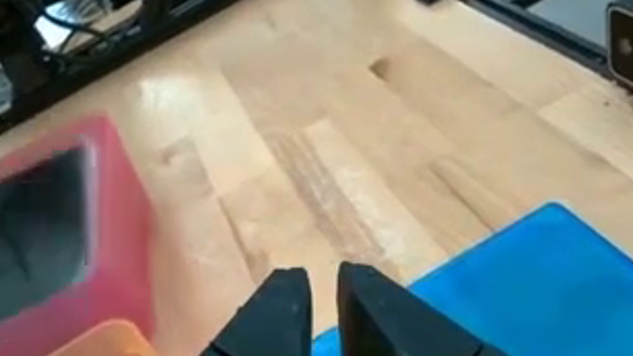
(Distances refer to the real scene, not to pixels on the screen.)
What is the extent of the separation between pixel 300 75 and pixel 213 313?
0.778 ft

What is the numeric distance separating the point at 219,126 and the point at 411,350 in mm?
468

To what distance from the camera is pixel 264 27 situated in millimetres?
640

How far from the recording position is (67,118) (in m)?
0.660

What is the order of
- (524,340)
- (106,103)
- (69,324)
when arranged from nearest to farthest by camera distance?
1. (524,340)
2. (69,324)
3. (106,103)

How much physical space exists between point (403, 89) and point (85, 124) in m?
0.235

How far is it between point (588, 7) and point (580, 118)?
1.615m

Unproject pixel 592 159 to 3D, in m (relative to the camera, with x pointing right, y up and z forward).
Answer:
(0.142, 0.010, 0.360)

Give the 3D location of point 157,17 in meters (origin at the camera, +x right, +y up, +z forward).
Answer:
(-0.171, 0.173, 0.702)

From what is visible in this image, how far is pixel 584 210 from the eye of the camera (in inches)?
13.26

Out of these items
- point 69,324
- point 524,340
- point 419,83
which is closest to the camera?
point 524,340

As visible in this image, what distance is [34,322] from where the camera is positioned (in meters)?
0.337

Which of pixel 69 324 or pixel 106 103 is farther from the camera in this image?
pixel 106 103

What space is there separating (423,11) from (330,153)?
0.558 ft

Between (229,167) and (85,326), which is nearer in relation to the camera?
(85,326)

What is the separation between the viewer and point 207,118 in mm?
549

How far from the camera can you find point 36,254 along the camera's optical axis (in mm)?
420

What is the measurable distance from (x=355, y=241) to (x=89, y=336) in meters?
0.154

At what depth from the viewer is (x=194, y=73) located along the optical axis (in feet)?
2.045

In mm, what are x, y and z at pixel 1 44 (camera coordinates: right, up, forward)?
(-330, 140, 667)

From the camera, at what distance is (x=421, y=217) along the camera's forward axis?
0.374 m

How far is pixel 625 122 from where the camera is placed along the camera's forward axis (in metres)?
0.370
